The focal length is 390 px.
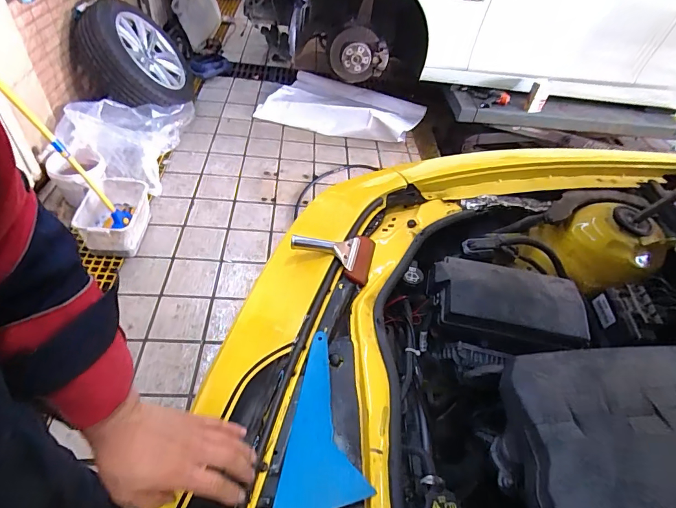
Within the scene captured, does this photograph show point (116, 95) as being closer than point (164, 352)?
No

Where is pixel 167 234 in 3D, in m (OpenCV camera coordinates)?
(-0.828, -0.093, 1.912)

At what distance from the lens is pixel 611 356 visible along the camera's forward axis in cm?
67.1

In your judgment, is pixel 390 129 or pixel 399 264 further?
pixel 390 129

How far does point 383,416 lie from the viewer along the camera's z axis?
575 mm

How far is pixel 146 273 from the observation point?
5.764ft

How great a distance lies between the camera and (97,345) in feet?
1.339

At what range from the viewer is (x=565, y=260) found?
0.880 meters

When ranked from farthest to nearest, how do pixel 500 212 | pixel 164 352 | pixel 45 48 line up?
pixel 45 48, pixel 164 352, pixel 500 212

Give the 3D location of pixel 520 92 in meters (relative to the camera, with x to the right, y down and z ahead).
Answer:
(1.163, -1.027, 2.505)

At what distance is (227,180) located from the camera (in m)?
2.326

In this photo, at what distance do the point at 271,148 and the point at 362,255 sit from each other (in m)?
2.005

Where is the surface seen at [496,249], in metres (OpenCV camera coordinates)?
(0.348, -0.009, 0.867)

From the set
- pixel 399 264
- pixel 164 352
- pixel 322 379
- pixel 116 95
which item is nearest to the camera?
pixel 322 379

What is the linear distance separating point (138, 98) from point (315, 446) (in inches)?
100.68

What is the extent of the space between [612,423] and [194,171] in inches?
90.88

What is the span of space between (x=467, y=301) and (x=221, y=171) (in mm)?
1980

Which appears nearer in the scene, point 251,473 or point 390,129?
point 251,473

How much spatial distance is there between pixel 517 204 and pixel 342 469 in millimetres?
719

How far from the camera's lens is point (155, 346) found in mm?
1514

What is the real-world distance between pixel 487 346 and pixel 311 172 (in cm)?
186.1

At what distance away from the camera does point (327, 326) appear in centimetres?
69.1

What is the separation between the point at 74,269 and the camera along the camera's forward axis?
0.382 meters
